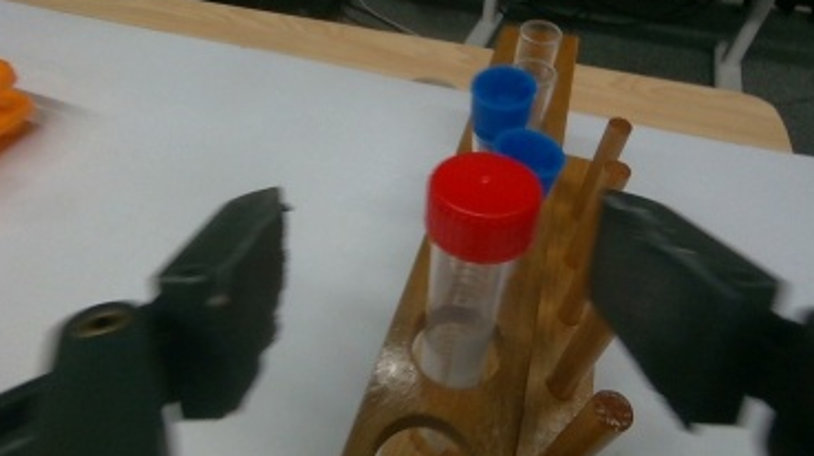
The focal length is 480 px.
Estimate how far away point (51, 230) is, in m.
0.26
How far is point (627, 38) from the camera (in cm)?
160.9
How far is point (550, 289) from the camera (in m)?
0.21
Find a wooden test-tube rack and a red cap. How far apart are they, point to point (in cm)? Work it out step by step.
Wooden test-tube rack: at (501, 419), depth ~ 10.6 cm
Red cap: at (486, 192), depth ~ 8.7 cm
Gap in the image plane ~ 5.1 cm
Depth gap = 10.6 - 8.7 = 1.9 cm
Distance = sqrt(gap in the image plane**2 + depth gap**2) = sqrt(5.1**2 + 1.9**2) = 5.4 cm
